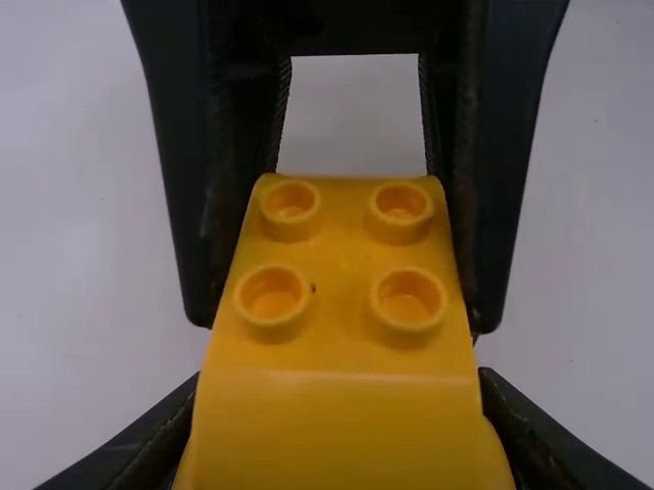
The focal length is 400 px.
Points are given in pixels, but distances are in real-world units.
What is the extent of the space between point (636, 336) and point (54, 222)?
7.79 inches

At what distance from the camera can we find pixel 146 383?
108mm

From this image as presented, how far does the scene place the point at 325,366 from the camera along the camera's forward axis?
0.055 meters

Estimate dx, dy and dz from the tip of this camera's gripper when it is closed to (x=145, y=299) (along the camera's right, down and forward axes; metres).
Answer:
(-0.061, -0.018, 0.031)

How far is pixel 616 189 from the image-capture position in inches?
5.91

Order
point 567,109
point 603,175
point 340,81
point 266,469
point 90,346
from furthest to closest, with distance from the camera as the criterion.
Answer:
point 340,81 > point 567,109 > point 603,175 > point 90,346 > point 266,469

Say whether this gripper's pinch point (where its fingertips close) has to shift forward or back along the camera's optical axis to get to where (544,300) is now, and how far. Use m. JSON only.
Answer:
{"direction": "forward", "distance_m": 0.026}

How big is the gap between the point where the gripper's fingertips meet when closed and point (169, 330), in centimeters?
5.7

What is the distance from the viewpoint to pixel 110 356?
114mm

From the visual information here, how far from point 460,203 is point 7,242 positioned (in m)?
0.159

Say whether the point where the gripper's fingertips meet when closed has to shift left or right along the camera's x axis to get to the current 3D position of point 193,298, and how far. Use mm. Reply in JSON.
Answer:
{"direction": "left", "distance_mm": 24}

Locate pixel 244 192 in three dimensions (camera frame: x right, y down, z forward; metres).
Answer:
(-0.018, -0.011, 0.080)

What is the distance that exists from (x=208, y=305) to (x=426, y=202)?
0.041 metres

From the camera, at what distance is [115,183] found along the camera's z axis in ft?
0.528

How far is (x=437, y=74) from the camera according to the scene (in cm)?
9.6

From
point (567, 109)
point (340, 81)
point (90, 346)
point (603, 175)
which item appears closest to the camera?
point (90, 346)

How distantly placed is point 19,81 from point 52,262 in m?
0.147

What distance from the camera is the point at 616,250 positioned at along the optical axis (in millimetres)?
132

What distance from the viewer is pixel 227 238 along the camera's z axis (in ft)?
0.225

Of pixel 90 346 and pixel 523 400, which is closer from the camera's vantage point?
pixel 523 400

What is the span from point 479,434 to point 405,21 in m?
0.094

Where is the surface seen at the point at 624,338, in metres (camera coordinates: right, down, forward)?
(0.082, 0.026, 0.113)

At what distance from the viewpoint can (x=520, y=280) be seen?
126 mm

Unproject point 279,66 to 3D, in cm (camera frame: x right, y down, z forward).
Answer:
(-1.6, -5.1, 11.0)

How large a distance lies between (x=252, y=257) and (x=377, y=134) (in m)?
0.124

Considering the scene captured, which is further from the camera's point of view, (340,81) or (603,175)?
(340,81)

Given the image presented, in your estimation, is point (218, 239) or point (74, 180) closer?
point (218, 239)
